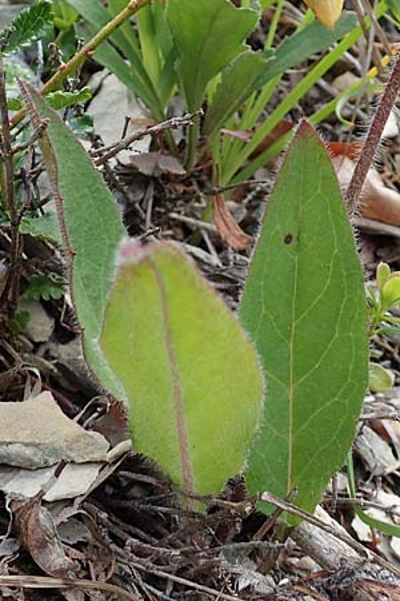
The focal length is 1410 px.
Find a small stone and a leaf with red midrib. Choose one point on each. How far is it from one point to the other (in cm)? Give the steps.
Small stone: pixel (38, 322), depth ~ 35.7 cm
Leaf with red midrib: pixel (180, 369), depth ~ 26.0 cm
Offset in the image plane ~ 3.8 cm
Depth offset = 35.7 - 26.0 = 9.7 cm
Distance = sqrt(offset in the image plane**2 + depth offset**2) = sqrt(3.8**2 + 9.7**2) = 10.4 cm
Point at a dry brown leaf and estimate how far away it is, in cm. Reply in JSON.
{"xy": [228, 226], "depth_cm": 41.0}
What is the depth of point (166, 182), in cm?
42.6
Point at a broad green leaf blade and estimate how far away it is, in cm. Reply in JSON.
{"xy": [307, 327], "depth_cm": 29.2}
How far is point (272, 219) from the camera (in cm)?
28.5
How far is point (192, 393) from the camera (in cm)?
26.8
